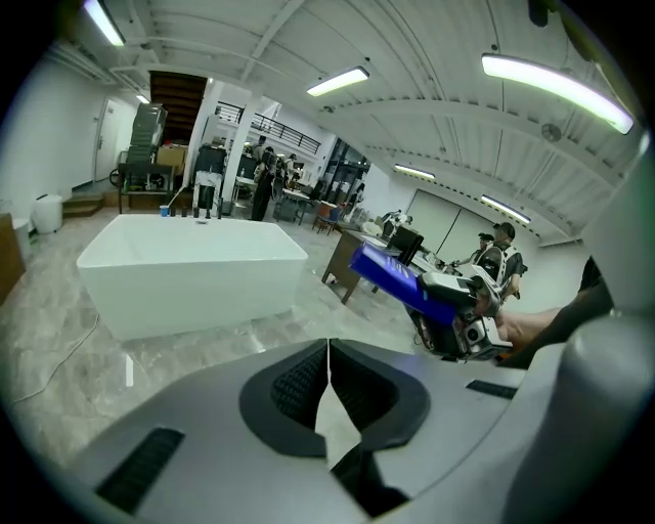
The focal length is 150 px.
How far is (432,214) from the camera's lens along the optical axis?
4493mm

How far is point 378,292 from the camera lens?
2361 millimetres

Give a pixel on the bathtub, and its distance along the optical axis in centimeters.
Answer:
(194, 269), 66.0 centimeters

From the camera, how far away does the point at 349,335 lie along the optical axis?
1.376 meters

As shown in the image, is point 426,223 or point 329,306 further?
point 426,223

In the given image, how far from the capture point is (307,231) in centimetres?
376.8

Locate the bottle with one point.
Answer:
[391,273]

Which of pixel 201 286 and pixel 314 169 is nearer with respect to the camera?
pixel 201 286

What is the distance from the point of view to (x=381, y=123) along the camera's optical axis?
7.960 ft

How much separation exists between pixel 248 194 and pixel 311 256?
94.29 inches

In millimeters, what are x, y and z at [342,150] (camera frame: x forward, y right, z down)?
(4752, 559, -3952)

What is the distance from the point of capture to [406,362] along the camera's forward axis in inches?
2.59

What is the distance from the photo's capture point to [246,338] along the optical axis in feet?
3.202

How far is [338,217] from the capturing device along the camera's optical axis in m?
4.003

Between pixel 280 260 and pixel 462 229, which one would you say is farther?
pixel 462 229

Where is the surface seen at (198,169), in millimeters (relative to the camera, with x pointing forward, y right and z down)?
(2245, -2530, -1844)

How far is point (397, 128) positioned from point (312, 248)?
118.90 inches

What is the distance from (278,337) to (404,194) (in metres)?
5.577

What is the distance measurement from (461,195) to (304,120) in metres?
6.257
